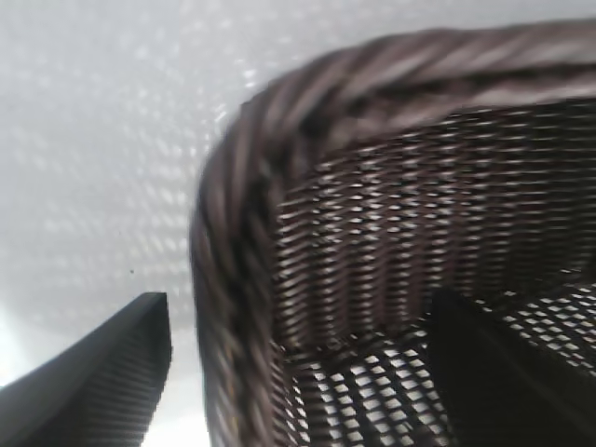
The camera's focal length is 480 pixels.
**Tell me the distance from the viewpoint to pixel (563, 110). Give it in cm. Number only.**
22.1

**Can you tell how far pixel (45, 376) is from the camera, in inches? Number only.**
3.1

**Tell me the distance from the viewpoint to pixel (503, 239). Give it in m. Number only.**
0.244

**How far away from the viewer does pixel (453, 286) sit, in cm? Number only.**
24.4

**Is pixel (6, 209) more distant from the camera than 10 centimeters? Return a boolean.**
True

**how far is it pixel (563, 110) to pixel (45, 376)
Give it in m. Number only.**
0.226

